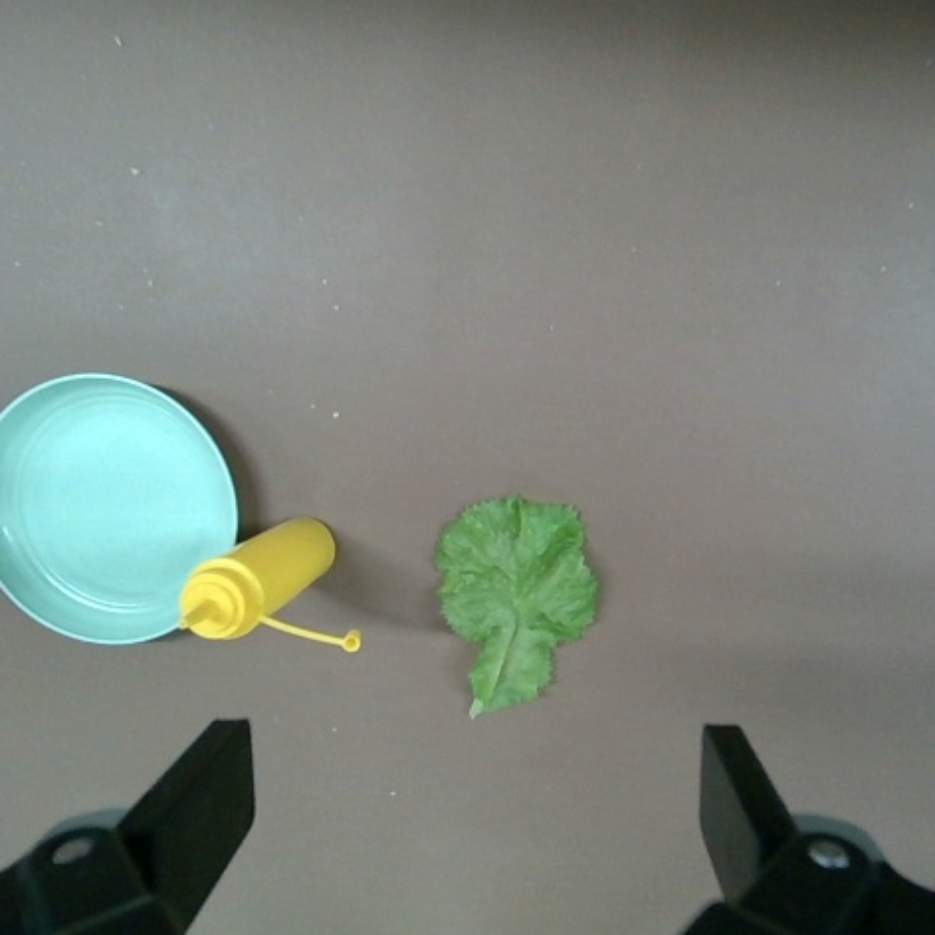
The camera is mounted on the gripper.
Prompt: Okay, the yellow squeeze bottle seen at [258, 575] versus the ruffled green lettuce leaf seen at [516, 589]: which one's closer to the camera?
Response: The yellow squeeze bottle

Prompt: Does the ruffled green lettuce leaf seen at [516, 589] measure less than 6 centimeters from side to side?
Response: No

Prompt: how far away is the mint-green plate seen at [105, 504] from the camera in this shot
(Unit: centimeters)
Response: About 57.0 centimeters

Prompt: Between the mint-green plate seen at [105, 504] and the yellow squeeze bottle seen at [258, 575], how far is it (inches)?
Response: About 8.1 inches

